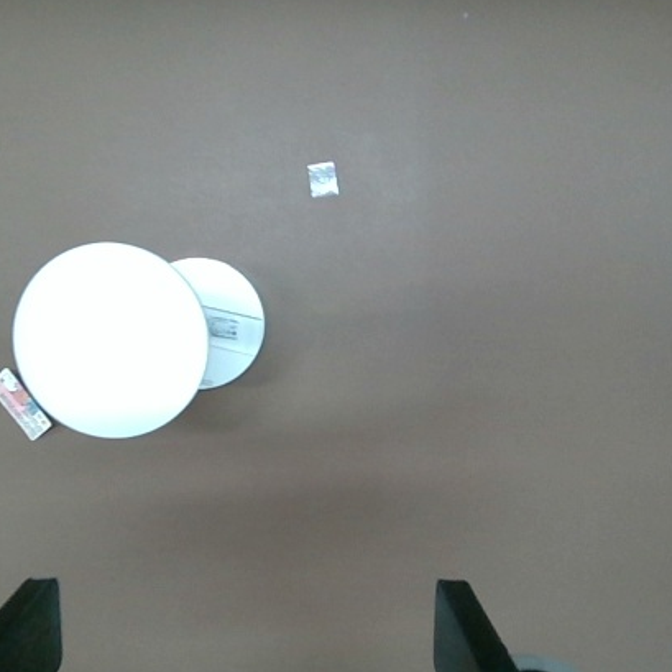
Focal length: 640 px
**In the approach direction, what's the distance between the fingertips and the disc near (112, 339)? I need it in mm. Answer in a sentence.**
The approach depth from the fingertips to the disc near (112, 339) is about 221 millimeters.

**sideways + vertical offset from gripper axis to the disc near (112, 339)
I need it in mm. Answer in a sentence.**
Lining up the fingers on the disc near (112, 339) means moving them 96 millimeters to the left and 52 millimeters up.

